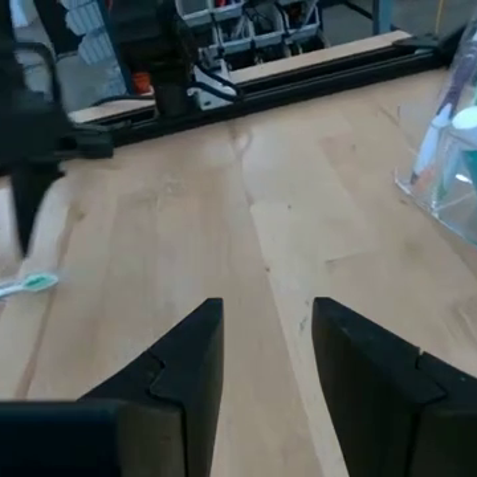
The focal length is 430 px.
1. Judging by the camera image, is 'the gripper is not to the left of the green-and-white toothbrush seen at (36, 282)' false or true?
true
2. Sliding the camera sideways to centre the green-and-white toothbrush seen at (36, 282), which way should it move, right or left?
left
